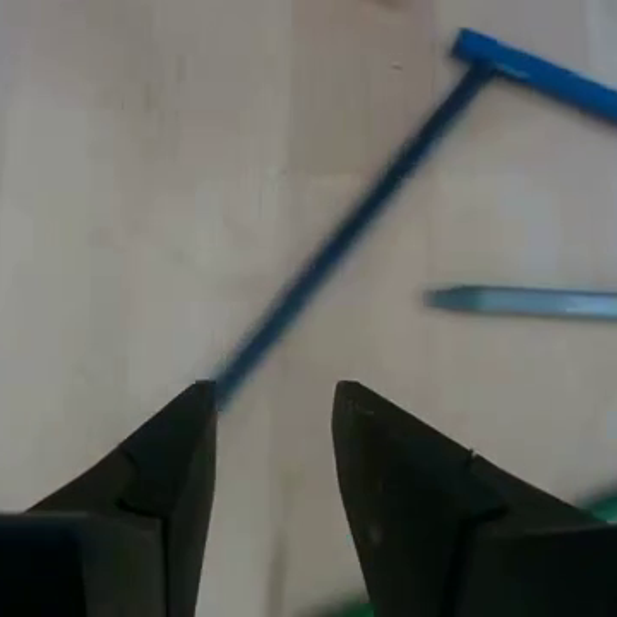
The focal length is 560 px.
### Sweeping the gripper from the image's left edge toward its right edge, which object does it meet first, the long dark pencil at (324,263) or the blue crayon at (580,89)?
1) the blue crayon
2) the long dark pencil
2)

### Quick one: tapping the blue crayon at (580,89) to move it farther from the long dark pencil at (324,263). left or right side, as seen in the image?
1) right
2) left
2)

### If the image is read out row by row starting from the top, is the long dark pencil at (324,263) reached before the blue crayon at (580,89)?
1) no
2) yes
1)

### Viewed upside down, would the long dark pencil at (324,263) look lower in the photo than the blue crayon at (580,89)?
1) no
2) yes
1)

